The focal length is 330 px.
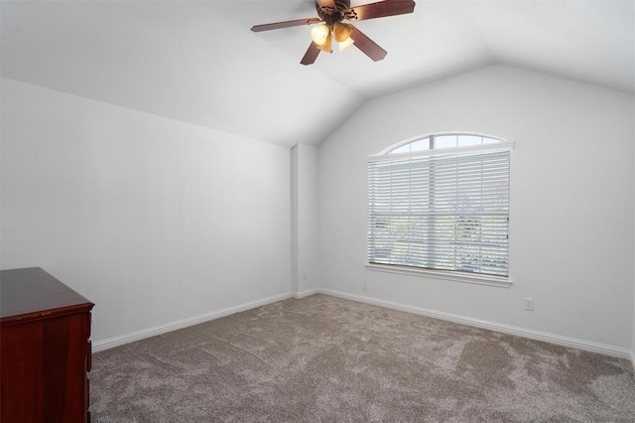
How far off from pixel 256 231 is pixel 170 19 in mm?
2611

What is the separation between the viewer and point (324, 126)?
4.64 meters

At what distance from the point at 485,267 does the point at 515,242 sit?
1.40ft

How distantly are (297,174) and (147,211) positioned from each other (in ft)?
6.99

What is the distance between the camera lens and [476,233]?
3684 millimetres

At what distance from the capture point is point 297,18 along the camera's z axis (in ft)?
8.58

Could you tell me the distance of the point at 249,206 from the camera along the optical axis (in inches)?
169

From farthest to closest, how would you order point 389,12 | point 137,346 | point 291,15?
point 137,346 > point 291,15 > point 389,12

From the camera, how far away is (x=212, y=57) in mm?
2912

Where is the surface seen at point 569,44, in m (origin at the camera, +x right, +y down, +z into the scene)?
(1.82, -1.21, 2.36)

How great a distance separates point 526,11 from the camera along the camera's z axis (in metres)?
2.12

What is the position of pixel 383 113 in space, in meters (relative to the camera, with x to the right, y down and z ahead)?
(0.89, -1.31, 4.37)

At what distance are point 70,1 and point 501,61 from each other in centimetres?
371

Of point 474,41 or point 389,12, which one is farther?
point 474,41

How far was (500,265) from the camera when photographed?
3.52 m

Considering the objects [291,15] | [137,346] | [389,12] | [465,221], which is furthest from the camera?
[465,221]

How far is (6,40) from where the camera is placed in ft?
7.41

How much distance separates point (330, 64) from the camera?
343 centimetres

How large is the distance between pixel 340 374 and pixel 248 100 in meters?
2.88

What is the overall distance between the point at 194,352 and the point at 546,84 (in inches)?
165

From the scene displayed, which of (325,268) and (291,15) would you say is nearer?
(291,15)

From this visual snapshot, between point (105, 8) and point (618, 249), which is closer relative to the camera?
point (105, 8)

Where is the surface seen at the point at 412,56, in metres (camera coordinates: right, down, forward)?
(0.95, -1.55, 3.25)
